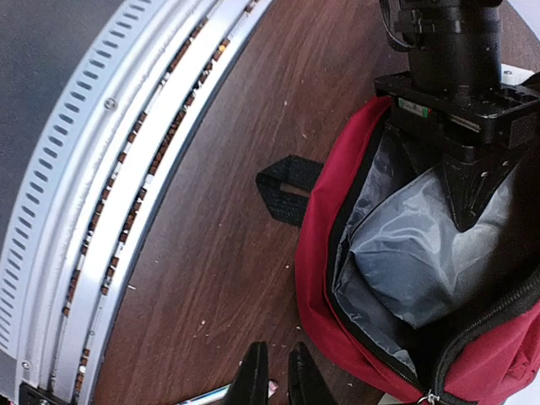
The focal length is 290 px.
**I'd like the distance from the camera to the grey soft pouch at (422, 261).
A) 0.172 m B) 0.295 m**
A) 0.172 m

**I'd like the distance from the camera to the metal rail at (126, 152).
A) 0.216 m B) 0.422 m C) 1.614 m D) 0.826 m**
A) 0.216 m

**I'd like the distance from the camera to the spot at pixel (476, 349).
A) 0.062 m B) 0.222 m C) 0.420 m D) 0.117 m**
D) 0.117 m

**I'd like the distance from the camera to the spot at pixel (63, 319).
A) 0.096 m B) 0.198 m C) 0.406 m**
B) 0.198 m

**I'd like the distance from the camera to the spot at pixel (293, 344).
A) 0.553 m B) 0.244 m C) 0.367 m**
B) 0.244 m

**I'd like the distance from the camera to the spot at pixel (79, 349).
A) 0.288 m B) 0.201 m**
B) 0.201 m

